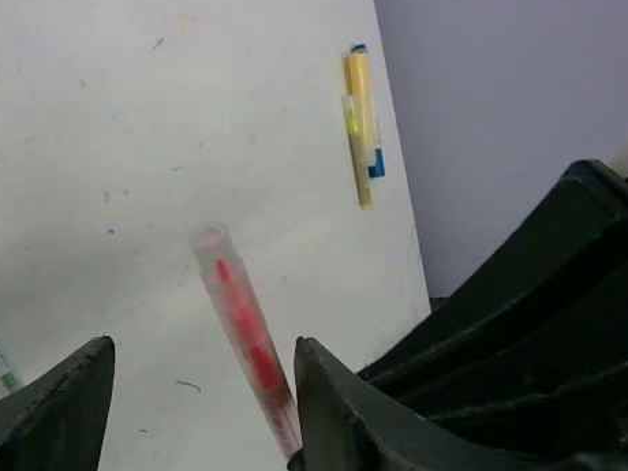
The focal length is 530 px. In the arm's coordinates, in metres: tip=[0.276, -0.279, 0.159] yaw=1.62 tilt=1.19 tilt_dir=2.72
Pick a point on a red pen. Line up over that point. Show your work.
Red pen: at (266, 370)
Going straight down, the gripper lands at: (211, 346)
Offset right in the picture ≈ 0.003 m
Offset up in the picture ≈ -0.006 m
Picture right, in the arm's axes = (cos(yaw), sin(yaw)) = (cos(1.62), sin(1.62)) = (-0.049, 0.999)
Picture up, in the arm's axes = (-sin(yaw), cos(yaw)) = (-0.999, -0.049)
Move = offset right × picture right + offset up × picture up = 0.003 × (-0.049, 0.999) + (-0.006) × (-0.999, -0.049) = (0.006, 0.003) m
Target = tip + move = (0.276, -0.279) + (0.006, 0.003) = (0.282, -0.276) m
Length of the move = √(0.006² + 0.003²) = 0.007 m
Lined up before moving (within 0.02 m)? 0.007 < 0.02, so yes
